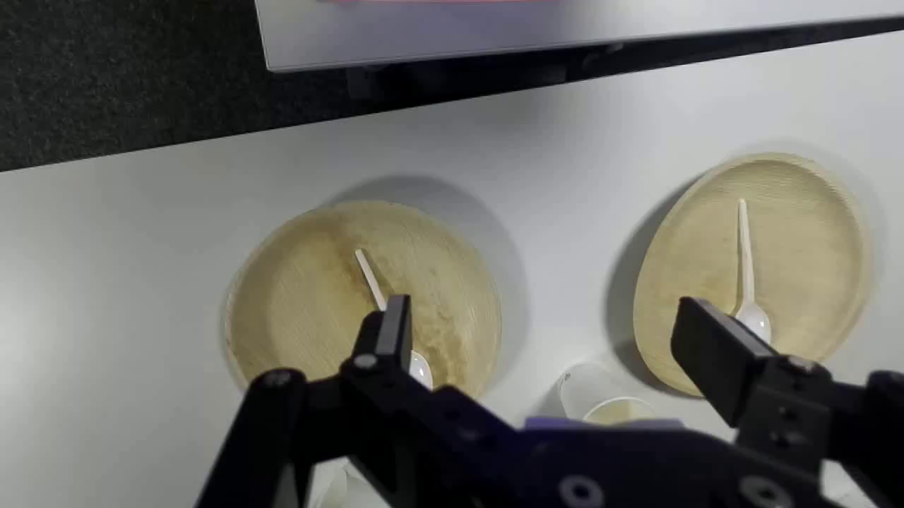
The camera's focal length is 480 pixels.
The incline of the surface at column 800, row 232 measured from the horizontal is 4 deg.
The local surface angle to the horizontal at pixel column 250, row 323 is 37 deg.
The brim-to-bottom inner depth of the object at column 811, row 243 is 0.6 in.
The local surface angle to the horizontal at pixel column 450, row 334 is 5 deg.
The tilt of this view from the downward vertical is 15 deg.
